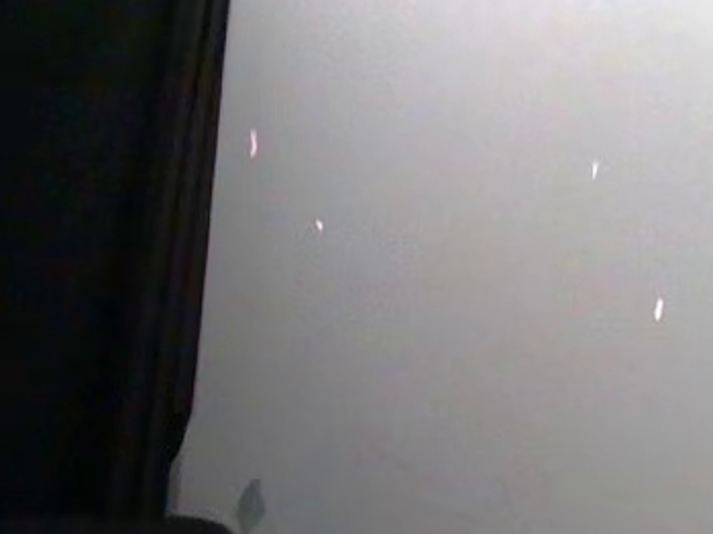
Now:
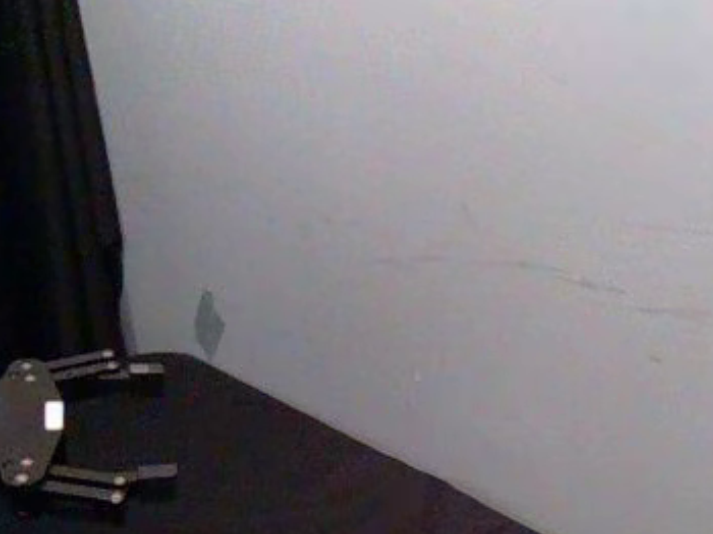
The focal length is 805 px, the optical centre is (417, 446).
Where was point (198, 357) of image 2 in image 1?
[232, 531]
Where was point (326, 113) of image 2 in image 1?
[402, 369]
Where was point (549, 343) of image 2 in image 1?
out of view
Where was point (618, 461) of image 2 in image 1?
out of view
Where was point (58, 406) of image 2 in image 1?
out of view
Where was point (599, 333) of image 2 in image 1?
out of view
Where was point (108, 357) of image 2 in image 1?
out of view
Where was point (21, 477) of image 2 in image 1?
out of view
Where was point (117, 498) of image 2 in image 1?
out of view
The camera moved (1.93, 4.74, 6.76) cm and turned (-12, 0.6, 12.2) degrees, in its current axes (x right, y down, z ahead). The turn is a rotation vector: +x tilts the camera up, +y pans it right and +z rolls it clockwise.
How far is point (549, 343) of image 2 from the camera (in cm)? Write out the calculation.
Same point in image 1: out of view, so can't triangulate
Depth by eye: about 50.7 cm
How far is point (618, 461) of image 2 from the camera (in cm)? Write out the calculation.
Same point in image 1: out of view, so can't triangulate
Depth by eye: about 49.0 cm
